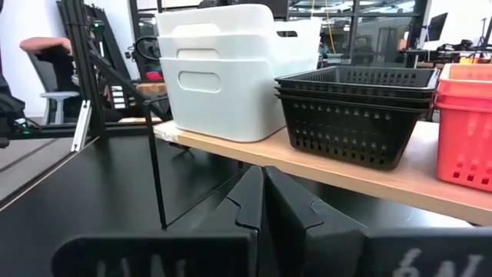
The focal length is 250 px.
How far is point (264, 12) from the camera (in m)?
0.217
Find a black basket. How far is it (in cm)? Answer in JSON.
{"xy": [357, 134], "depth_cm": 19.6}
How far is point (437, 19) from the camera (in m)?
3.328
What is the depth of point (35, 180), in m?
0.483
